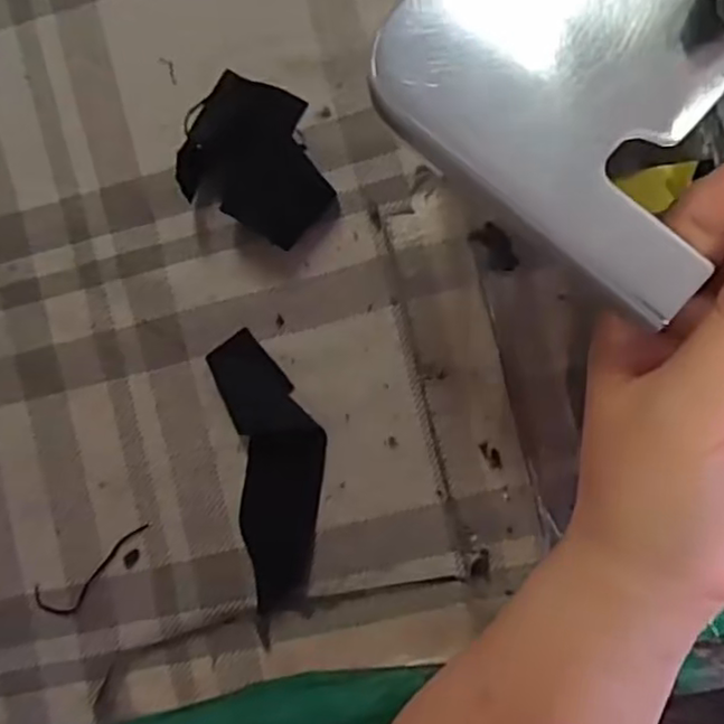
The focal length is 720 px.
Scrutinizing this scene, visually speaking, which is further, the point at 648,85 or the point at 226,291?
the point at 226,291

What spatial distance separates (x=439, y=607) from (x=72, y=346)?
18.8 centimetres

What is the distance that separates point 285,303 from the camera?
296 mm

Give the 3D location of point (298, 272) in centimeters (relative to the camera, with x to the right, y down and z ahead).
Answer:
(-2.6, -3.7, 29.5)

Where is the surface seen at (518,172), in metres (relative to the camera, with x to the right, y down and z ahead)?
(0.042, -0.051, 0.194)

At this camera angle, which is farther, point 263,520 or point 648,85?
point 263,520

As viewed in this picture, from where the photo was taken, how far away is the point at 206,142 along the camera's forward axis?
0.287m

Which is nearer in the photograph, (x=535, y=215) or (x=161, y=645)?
(x=535, y=215)

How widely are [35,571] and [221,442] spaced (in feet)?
0.324

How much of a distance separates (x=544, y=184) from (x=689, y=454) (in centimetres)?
8.0

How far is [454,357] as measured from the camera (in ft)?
0.938

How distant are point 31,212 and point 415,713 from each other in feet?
0.851

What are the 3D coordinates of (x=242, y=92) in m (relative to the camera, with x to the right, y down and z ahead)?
(-0.049, -0.109, 0.291)

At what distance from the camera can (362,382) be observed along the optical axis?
0.292m

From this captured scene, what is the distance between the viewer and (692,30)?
0.614ft

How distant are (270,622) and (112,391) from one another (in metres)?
0.117

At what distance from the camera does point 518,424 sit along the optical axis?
0.930 feet

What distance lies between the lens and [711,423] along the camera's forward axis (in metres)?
0.180

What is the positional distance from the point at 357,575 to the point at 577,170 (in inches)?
7.07

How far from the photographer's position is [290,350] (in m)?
0.297

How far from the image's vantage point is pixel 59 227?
0.308 meters
